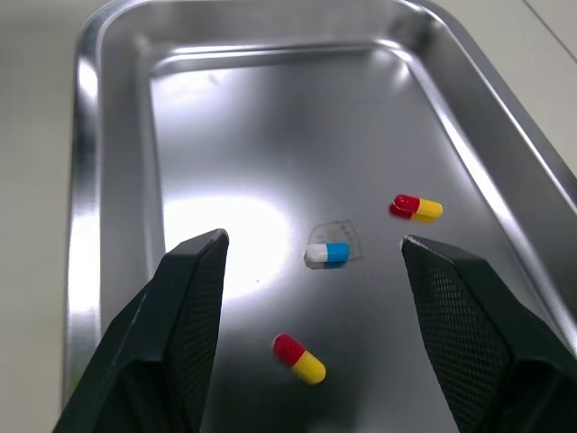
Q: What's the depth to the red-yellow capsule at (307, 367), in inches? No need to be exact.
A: I'd estimate 5 in.
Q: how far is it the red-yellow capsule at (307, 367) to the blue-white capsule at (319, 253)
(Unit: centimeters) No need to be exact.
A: roughly 5 cm
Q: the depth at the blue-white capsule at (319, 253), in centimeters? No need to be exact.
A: Maybe 15 cm.
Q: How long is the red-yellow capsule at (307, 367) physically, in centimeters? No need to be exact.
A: Estimated 2 cm.
